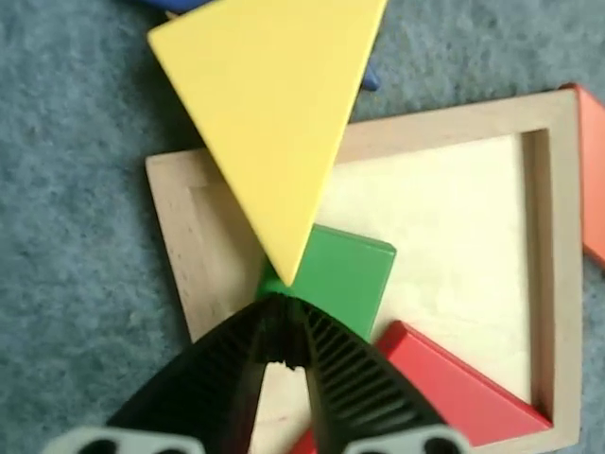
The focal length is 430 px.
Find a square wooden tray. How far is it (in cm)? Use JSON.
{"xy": [181, 248], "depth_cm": 11.4}
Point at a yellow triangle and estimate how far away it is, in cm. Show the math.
Pixel: (269, 113)
Opposite edges: (173, 87), (339, 143)
Apparent size = sqrt((339 - 173)**2 + (143 - 87)**2) = 175 px
Real size ~ 4.1 cm
Depth = focal length * real size / apparent size = 430 * 4.1 / 175 = 10.1 cm
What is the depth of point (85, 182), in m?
0.114
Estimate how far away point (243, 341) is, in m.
0.100
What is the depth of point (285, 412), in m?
0.138
